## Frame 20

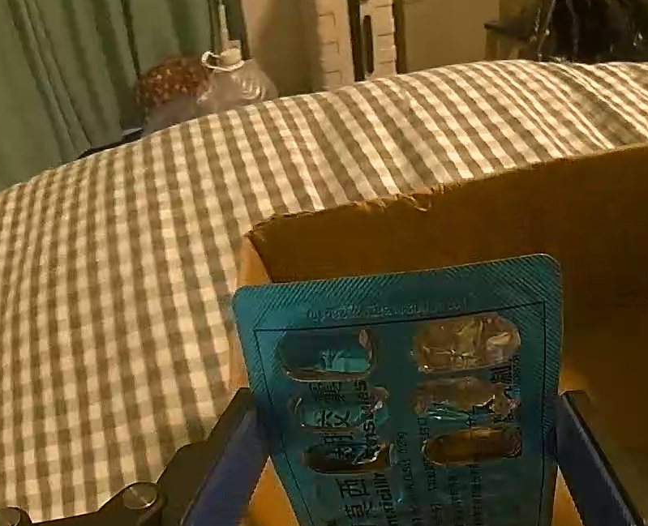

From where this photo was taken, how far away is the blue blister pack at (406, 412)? 10.6 centimetres
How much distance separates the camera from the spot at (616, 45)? 98.2 centimetres
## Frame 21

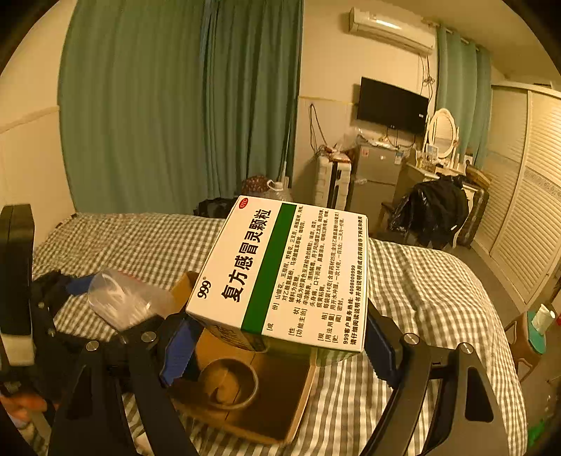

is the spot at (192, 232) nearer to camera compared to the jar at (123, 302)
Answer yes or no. no
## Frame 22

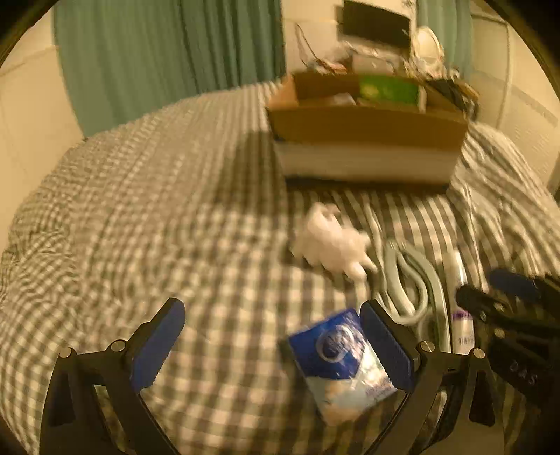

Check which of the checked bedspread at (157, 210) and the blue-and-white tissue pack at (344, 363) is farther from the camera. the checked bedspread
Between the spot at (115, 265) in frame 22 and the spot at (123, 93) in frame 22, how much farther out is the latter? 55.2 centimetres
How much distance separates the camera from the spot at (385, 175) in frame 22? 20.6 centimetres
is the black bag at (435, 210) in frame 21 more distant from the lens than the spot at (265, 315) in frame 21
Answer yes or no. yes
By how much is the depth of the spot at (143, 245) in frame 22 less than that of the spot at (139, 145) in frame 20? 21.6 centimetres
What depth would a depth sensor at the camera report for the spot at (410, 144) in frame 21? 176.4 centimetres
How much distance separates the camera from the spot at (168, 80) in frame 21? 113.7 centimetres
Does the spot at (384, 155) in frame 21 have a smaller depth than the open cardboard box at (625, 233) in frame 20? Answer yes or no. no
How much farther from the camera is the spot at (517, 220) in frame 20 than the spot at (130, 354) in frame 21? 14.5 centimetres
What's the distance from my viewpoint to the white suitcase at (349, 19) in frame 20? 153.2 centimetres
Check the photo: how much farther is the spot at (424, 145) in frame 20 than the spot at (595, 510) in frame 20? 29.2 centimetres
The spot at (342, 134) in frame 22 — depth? 18.1 centimetres
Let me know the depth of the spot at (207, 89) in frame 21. 169.2 centimetres
